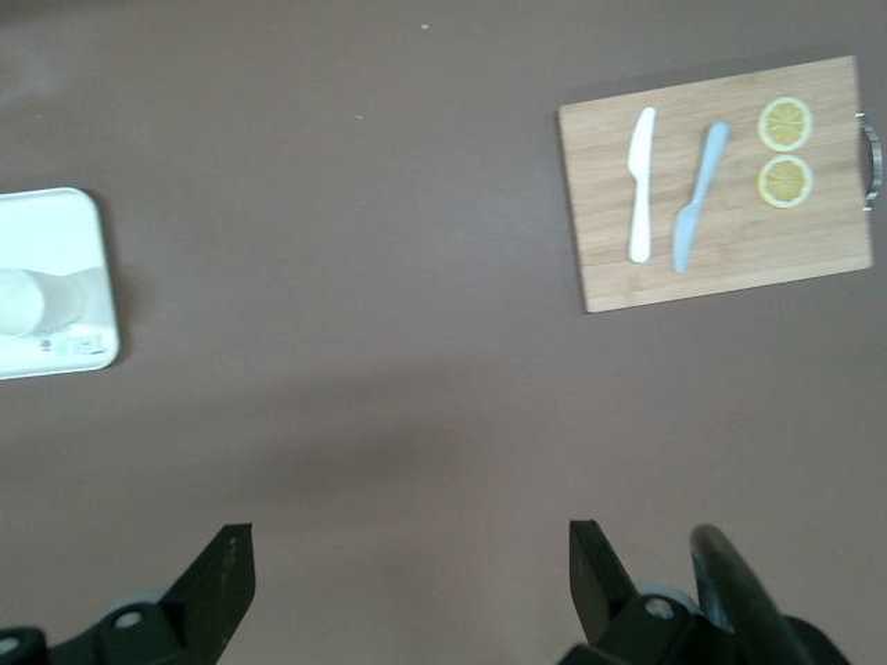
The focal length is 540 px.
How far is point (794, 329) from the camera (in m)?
0.64
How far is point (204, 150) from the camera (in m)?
0.64
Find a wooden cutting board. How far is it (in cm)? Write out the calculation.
Pixel: (753, 243)
Endpoints: (573, 208), (858, 162)
Apparent size = sqrt((858 - 573)^2 + (208 - 162)^2) = 289 px
Physical size ≈ 32.6 cm
Depth = focal length * physical size / apparent size = 540 * 32.6 / 289 = 60.9 cm
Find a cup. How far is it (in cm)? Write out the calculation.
Pixel: (38, 301)
Endpoints: (43, 273), (43, 331)
Apparent size = 331 - 273 = 58 px
Physical size ≈ 6.9 cm
Depth = focal length * physical size / apparent size = 540 * 6.9 / 58 = 64.2 cm
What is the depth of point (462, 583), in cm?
68.0
